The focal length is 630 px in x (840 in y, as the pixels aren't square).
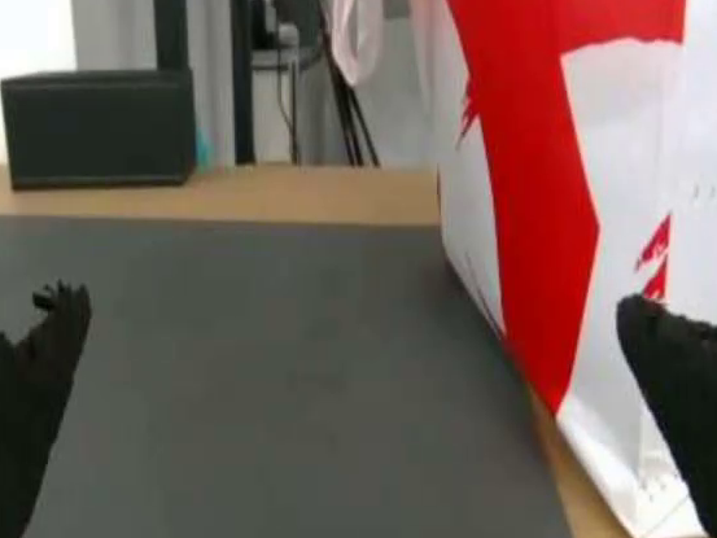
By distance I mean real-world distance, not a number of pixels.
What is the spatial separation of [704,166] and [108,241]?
1.491ft

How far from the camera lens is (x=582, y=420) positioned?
0.247 meters

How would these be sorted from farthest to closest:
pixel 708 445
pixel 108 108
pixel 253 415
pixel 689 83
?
pixel 108 108 → pixel 253 415 → pixel 689 83 → pixel 708 445

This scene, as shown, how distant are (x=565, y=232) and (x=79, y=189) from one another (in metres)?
0.620

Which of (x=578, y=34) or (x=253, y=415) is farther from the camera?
(x=253, y=415)

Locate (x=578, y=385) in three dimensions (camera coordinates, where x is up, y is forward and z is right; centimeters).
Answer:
(-3.3, 24.5, 8.2)

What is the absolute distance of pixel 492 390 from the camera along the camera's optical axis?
1.068ft

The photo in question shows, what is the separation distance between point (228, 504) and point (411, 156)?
293.6 centimetres

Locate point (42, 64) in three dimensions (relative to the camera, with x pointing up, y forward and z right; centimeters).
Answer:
(20.9, 83.1, -42.8)

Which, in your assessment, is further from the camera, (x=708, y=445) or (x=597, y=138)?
(x=597, y=138)

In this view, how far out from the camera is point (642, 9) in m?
0.208

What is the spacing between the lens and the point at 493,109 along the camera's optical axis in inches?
10.29

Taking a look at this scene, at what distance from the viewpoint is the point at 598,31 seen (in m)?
0.215

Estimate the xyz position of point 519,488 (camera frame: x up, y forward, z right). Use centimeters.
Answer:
(-6.7, 26.0, 6.5)

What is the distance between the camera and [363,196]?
26.49 inches

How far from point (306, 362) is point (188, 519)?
12.2 cm

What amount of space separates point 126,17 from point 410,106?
2.217 metres

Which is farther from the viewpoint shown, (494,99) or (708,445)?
(494,99)

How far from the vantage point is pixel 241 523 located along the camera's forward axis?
9.39 inches

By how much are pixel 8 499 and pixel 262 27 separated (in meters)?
2.125

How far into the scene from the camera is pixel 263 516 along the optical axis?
242 mm

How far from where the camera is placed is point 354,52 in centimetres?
31.1

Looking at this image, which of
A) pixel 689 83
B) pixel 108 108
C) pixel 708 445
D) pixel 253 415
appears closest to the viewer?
pixel 708 445
